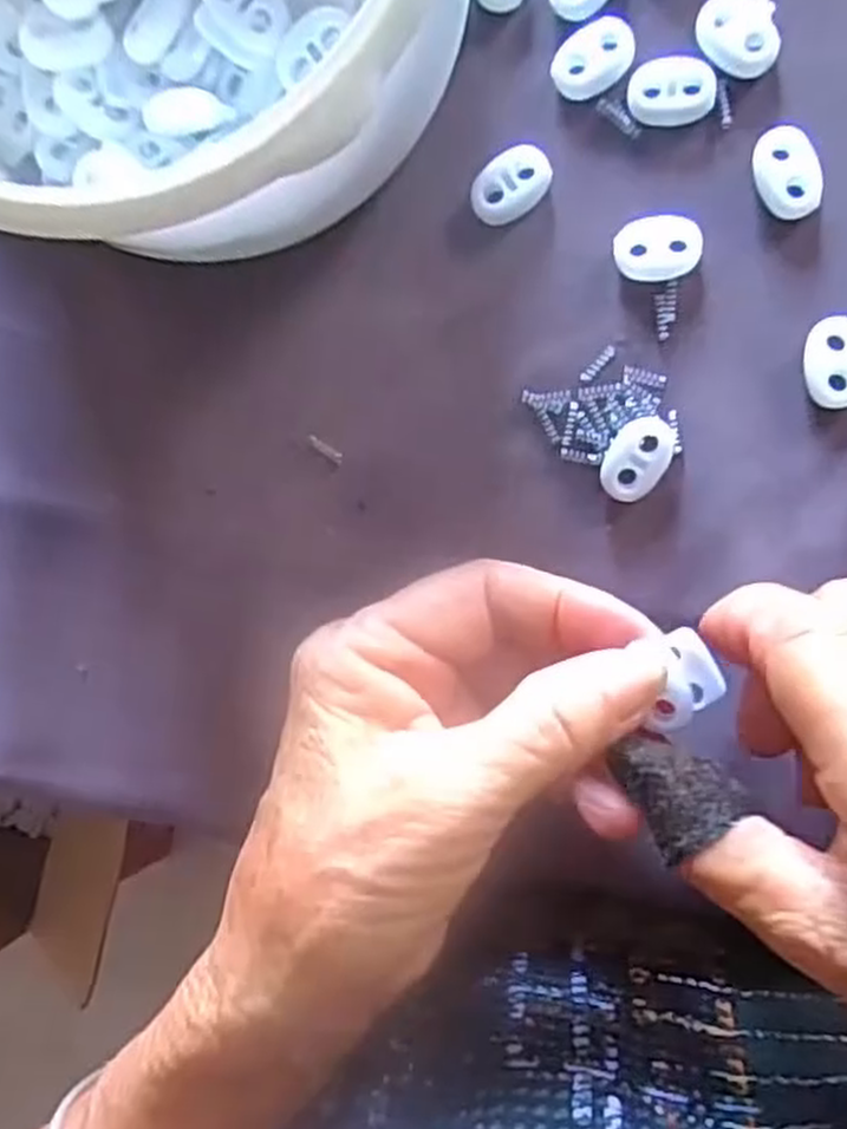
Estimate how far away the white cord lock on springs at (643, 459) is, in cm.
24.2
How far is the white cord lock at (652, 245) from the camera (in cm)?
24.0
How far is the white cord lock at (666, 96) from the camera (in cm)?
23.6
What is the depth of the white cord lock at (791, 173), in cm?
23.4
